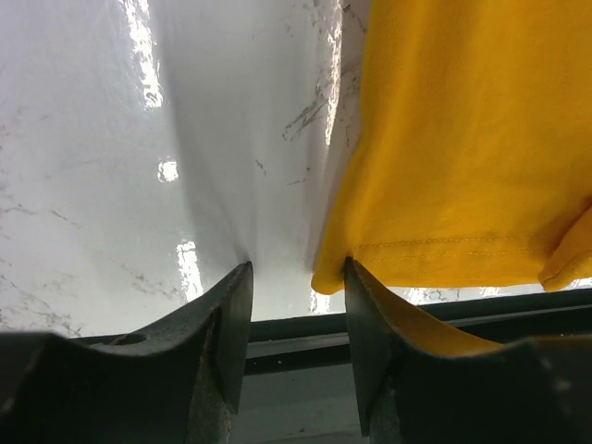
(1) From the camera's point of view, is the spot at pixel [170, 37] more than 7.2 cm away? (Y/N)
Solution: Y.
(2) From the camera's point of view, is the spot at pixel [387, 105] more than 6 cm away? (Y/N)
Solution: Y.
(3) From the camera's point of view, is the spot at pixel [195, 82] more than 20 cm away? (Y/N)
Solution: N.
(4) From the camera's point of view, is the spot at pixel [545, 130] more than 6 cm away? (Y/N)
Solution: Y.
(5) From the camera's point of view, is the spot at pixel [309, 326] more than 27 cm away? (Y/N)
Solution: N.
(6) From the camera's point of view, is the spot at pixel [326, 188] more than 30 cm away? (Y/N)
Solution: N.
